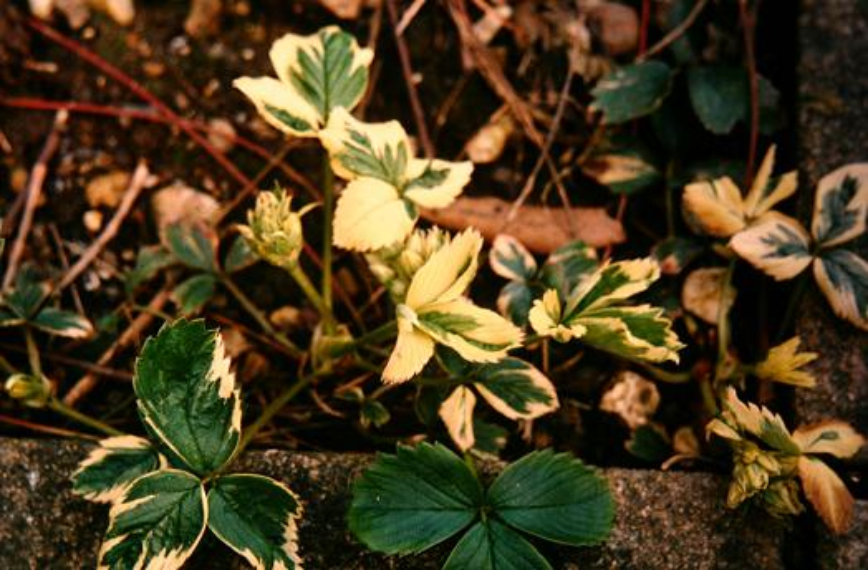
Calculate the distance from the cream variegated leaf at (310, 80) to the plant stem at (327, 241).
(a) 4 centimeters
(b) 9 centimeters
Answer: a
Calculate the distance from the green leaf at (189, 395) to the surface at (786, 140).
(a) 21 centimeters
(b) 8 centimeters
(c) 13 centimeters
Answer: a
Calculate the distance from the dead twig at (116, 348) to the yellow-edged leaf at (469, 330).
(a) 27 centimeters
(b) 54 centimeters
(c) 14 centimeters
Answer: c
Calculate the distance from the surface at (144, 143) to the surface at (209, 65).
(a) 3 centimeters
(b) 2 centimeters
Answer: a
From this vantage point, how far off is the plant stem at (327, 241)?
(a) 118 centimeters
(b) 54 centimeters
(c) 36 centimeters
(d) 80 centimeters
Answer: c
